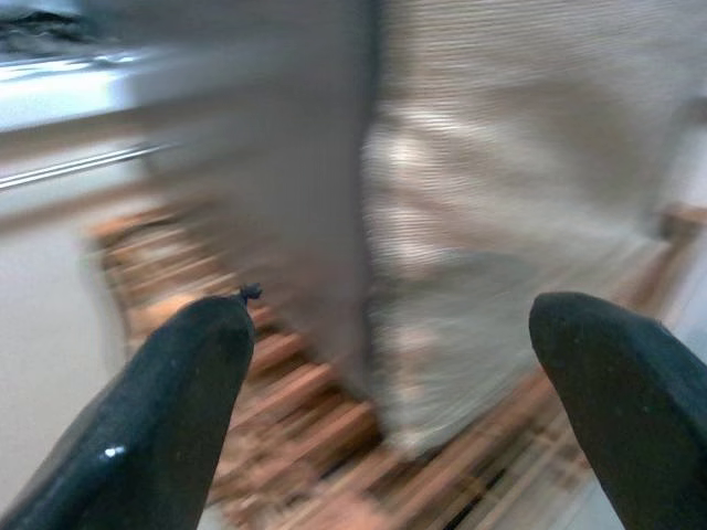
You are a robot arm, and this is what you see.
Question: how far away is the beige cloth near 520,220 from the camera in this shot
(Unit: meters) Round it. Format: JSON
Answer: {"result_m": 0.22}

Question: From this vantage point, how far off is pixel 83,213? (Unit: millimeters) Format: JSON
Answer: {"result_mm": 543}

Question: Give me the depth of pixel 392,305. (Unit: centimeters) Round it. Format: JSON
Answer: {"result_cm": 22}

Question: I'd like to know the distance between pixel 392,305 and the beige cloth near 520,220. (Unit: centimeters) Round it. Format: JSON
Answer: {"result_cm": 8}

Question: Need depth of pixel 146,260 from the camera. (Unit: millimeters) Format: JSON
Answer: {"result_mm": 460}

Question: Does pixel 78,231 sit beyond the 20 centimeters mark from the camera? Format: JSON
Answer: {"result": true}

